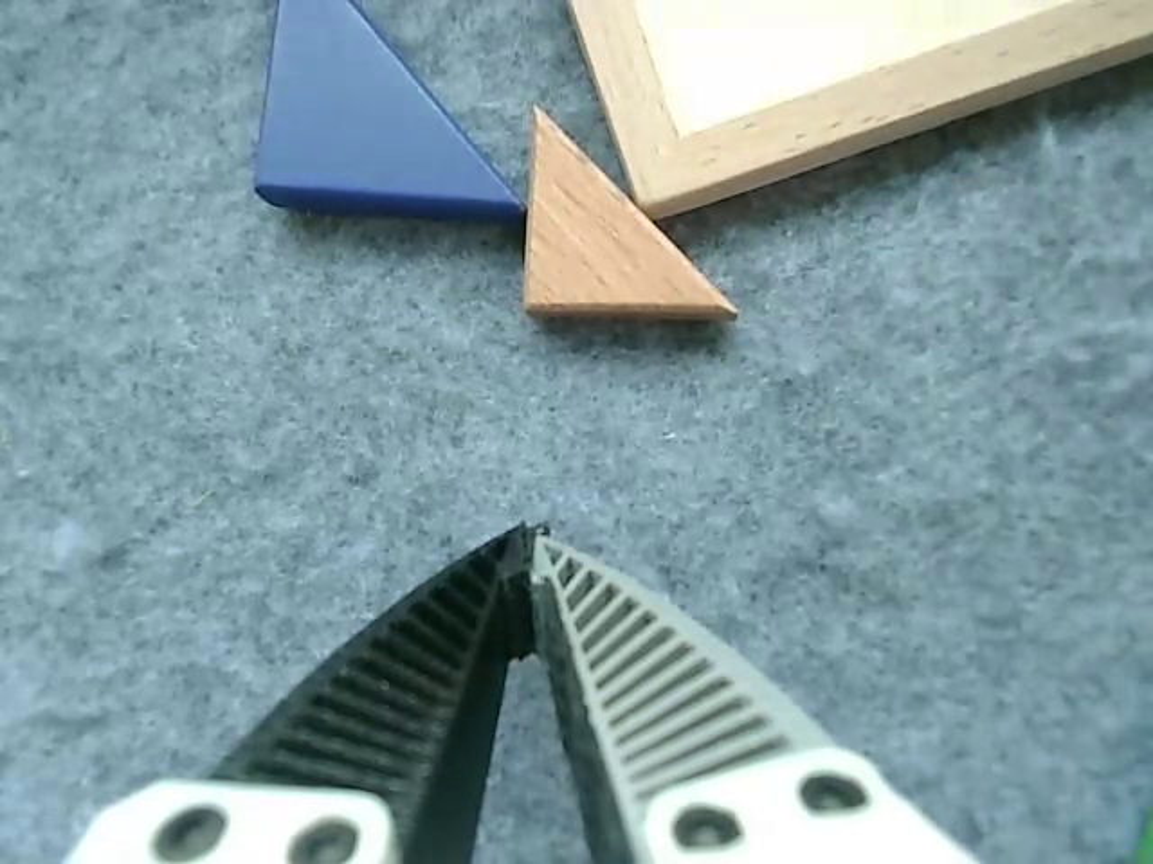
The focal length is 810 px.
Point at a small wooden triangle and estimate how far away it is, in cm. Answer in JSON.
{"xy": [600, 252], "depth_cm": 13.0}
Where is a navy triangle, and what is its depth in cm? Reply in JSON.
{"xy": [359, 119], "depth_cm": 13.7}
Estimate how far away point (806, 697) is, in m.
0.13
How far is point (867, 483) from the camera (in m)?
0.13
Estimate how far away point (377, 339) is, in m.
0.14
